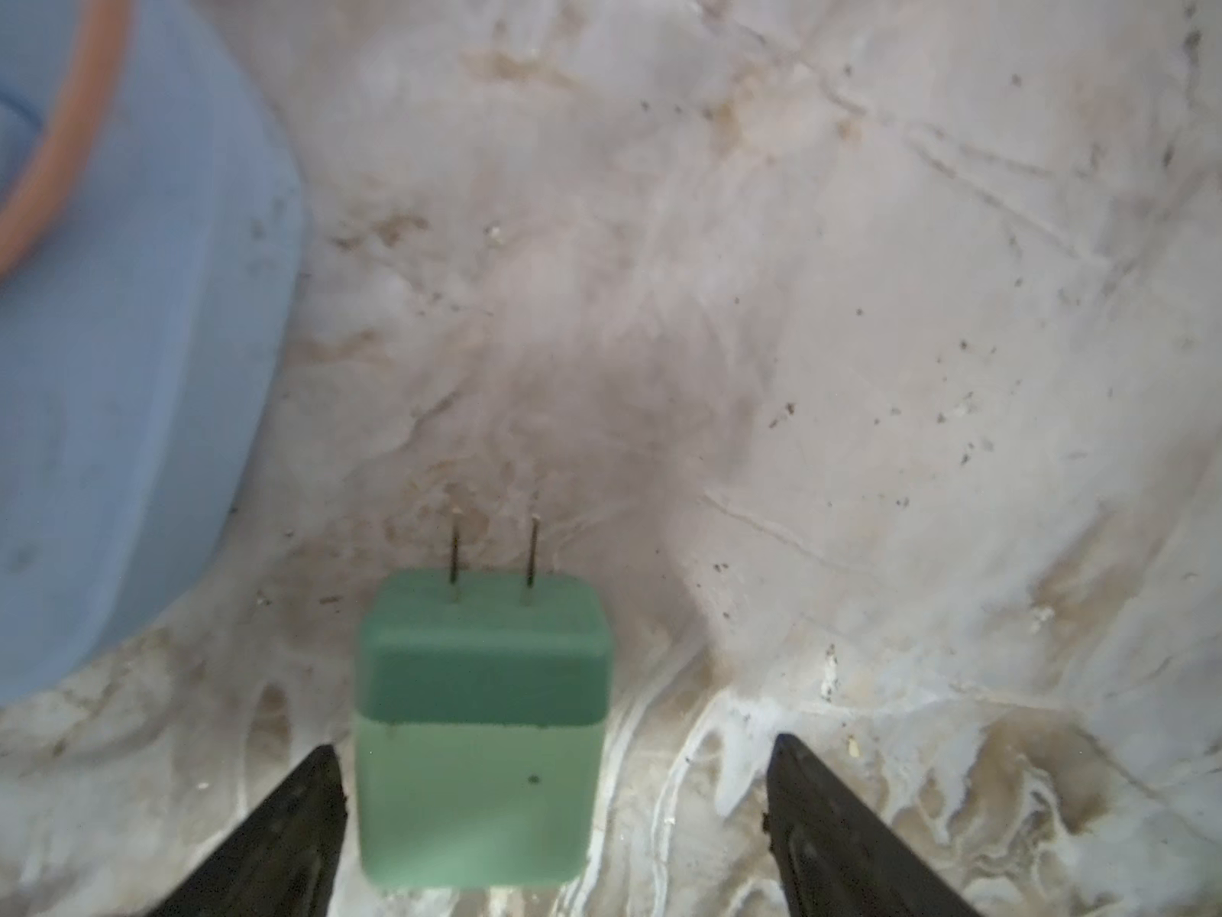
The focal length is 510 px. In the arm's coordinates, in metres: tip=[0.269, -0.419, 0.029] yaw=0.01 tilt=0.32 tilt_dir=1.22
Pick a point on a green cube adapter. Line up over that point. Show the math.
Green cube adapter: pixel (482, 651)
Where the gripper would land: (547, 768)
Offset right in the image: about -0.012 m
Offset up in the image: about 0.027 m
Image right, in the arm's axes = (cos(yaw), sin(yaw)) = (cos(0.01), sin(0.01)) = (1.000, 0.010)
Image up, in the arm's axes = (-sin(yaw), cos(yaw)) = (-0.010, 1.000)
Move = offset right * image right + offset up * image up = -0.012 * (1.000, 0.010) + 0.027 * (-0.010, 1.000) = (-0.012, 0.027) m
Goal = tip + move = (0.269, -0.419) + (-0.012, 0.027) = (0.257, -0.392) m
Distance to move = sqrt((-0.012)^2 + 0.027^2) = 0.030 m
Lined up before the move (within 0.02 m)? 0.030 >= 0.02, so no
